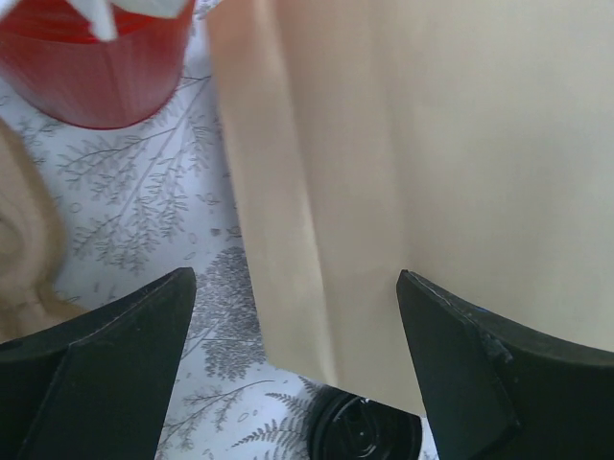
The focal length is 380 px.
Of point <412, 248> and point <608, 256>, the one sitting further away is point <412, 248>.
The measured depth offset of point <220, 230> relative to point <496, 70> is 144 millimeters.
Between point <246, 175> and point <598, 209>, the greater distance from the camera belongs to point <246, 175>.
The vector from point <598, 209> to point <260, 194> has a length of 141 millimeters.
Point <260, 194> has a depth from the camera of 199 millimeters.
